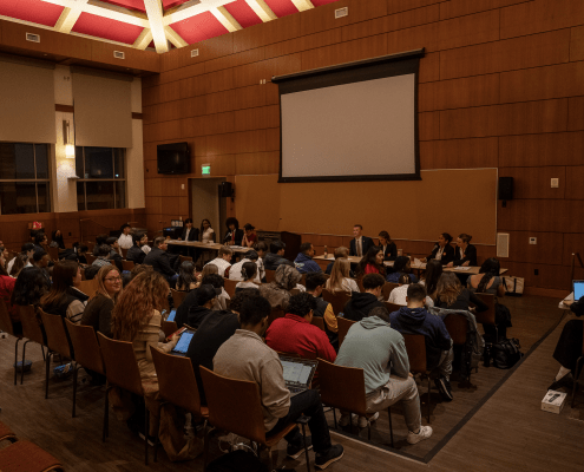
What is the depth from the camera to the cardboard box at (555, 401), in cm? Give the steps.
Opposite edges: (556, 390), (550, 412)
Physical size across the line of sight ≈ 18.1 cm
Apparent size = √((556 − 550)² + (412 − 390)²) = 23 px
Focal length ≈ 470 px
Depth = focal length × physical size / apparent size = 470 × 18.1 / 23 = 369.9 cm
